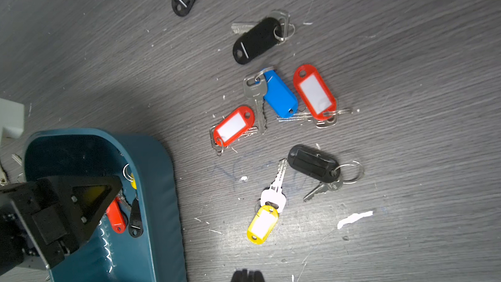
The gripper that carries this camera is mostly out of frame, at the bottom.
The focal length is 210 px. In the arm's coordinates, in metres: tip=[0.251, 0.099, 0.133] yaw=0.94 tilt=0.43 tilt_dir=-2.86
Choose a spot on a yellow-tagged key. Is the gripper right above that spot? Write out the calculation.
Yellow-tagged key: pixel (263, 223)
Going straight down, the gripper lands at: (298, 189)
Offset right in the picture ≈ -0.033 m
Offset up in the picture ≈ -0.038 m
Picture right, in the arm's axes = (cos(yaw), sin(yaw)) = (cos(0.94), sin(0.94)) = (0.590, 0.808)
Picture up, in the arm's axes = (-sin(yaw), cos(yaw)) = (-0.808, 0.590)
Move = offset right × picture right + offset up × picture up = -0.033 × (0.590, 0.808) + (-0.038) × (-0.808, 0.590) = (0.011, -0.049) m
Goal = tip + move = (0.251, 0.099) + (0.011, -0.049) = (0.262, 0.050) m
Distance to move = √(0.011² + (-0.049)²) = 0.050 m
Lined up (within 0.02 m)? 0.050 ≥ 0.02, so no
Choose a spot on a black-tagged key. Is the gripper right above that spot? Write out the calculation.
Black-tagged key: pixel (307, 161)
Going straight down, the gripper lands at: (298, 189)
Offset right in the picture ≈ 0.009 m
Offset up in the picture ≈ 0.029 m
Picture right, in the arm's axes = (cos(yaw), sin(yaw)) = (cos(0.94), sin(0.94)) = (0.590, 0.808)
Picture up, in the arm's axes = (-sin(yaw), cos(yaw)) = (-0.808, 0.590)
Move = offset right × picture right + offset up × picture up = 0.009 × (0.590, 0.808) + 0.029 × (-0.808, 0.590) = (-0.018, 0.024) m
Goal = tip + move = (0.251, 0.099) + (-0.018, 0.024) = (0.233, 0.123) m
Distance to move = √((-0.018)² + 0.024²) = 0.030 m
Lined up (within 0.02 m)? 0.030 ≥ 0.02, so no
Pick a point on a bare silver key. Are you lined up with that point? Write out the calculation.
Bare silver key: pixel (255, 84)
Going straight down, the gripper lands at: (298, 189)
Offset right in the picture ≈ -0.044 m
Offset up in the picture ≈ 0.094 m
Picture right, in the arm's axes = (cos(yaw), sin(yaw)) = (cos(0.94), sin(0.94)) = (0.590, 0.808)
Picture up, in the arm's axes = (-sin(yaw), cos(yaw)) = (-0.808, 0.590)
Move = offset right × picture right + offset up × picture up = -0.044 × (0.590, 0.808) + 0.094 × (-0.808, 0.590) = (-0.102, 0.020) m
Goal = tip + move = (0.251, 0.099) + (-0.102, 0.020) = (0.149, 0.119) m
Distance to move = √((-0.102)² + 0.020²) = 0.104 m
Lined up (within 0.02 m)? 0.104 ≥ 0.02, so no
